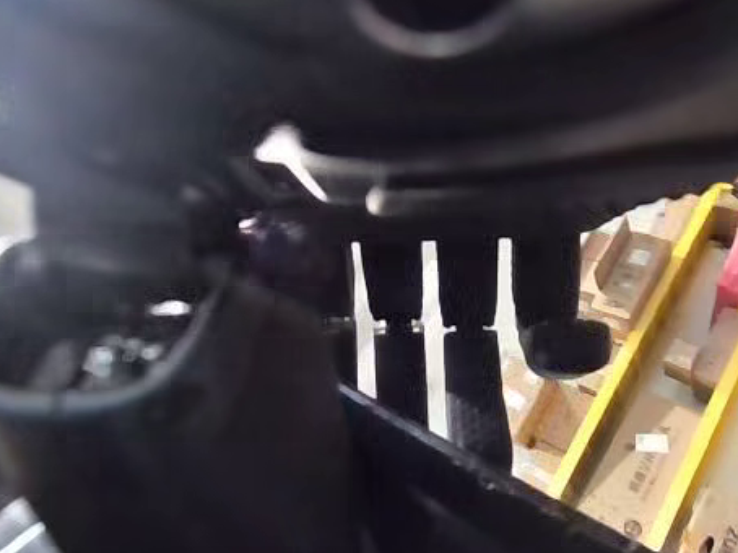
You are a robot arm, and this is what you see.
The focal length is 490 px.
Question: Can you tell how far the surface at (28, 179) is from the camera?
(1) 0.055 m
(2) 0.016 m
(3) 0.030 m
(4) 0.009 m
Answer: 1

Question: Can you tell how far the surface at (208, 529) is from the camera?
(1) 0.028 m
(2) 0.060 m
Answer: 2

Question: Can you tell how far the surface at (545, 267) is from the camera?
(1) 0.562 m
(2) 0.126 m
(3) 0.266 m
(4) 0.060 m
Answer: 2

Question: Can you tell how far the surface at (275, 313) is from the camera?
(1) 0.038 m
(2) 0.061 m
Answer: 2

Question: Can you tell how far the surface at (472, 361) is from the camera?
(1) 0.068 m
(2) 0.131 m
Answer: 2

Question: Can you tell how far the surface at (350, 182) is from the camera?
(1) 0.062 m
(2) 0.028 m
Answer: 1

